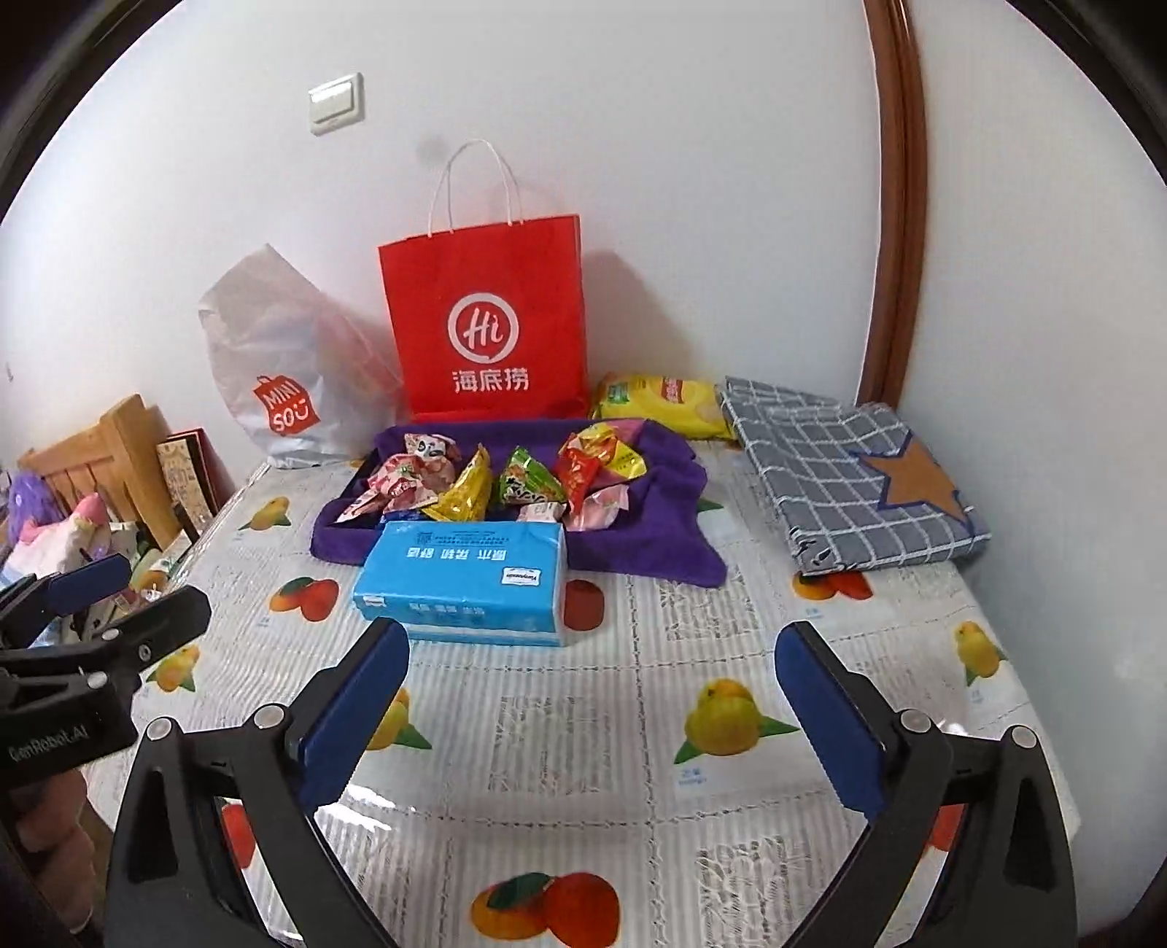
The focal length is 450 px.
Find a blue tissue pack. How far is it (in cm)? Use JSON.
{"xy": [488, 584], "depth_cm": 29.8}
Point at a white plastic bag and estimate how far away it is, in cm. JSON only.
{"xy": [310, 389], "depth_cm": 46.5}
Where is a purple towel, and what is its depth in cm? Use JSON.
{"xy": [658, 538], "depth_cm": 36.7}
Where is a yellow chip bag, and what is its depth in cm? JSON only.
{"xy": [683, 406], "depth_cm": 55.2}
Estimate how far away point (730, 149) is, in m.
0.440
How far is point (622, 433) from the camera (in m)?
0.450
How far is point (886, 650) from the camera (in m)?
0.291
